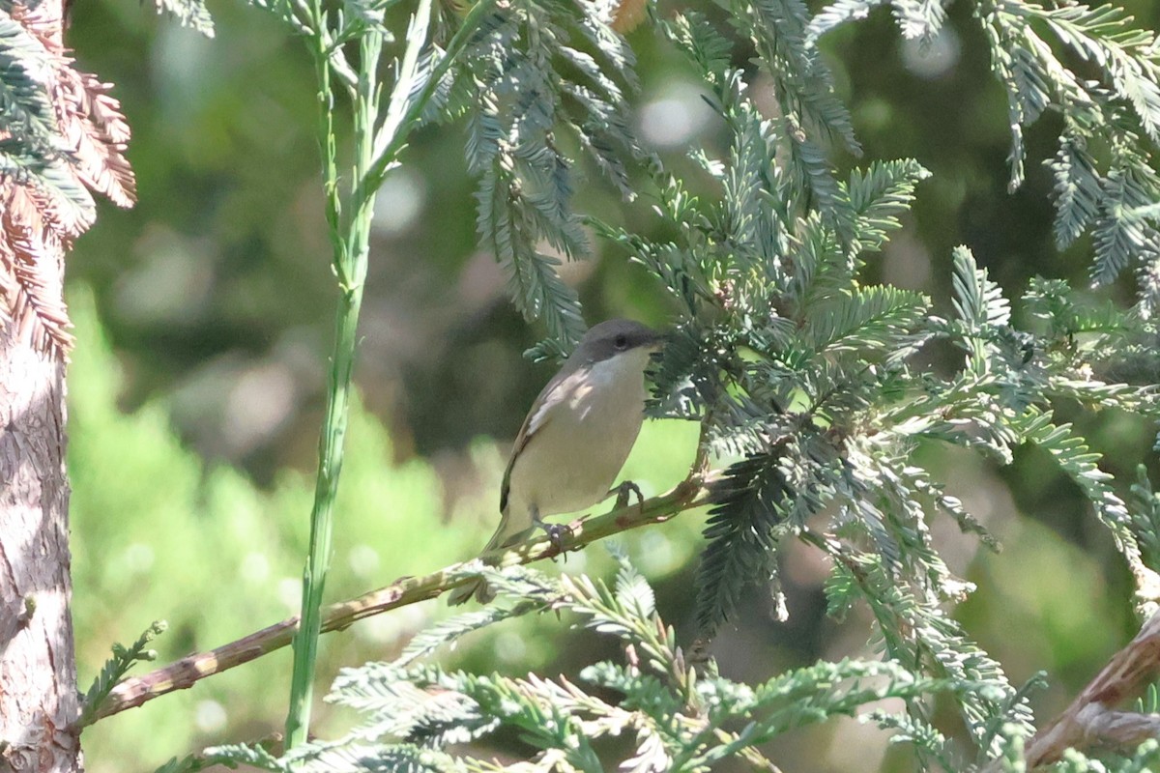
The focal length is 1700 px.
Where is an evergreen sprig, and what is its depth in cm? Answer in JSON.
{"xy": [118, 670], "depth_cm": 59.4}
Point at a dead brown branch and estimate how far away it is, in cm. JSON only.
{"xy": [395, 599], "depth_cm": 62.0}
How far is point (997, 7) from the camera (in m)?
0.550
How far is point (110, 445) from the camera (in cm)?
82.4
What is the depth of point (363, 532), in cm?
85.6
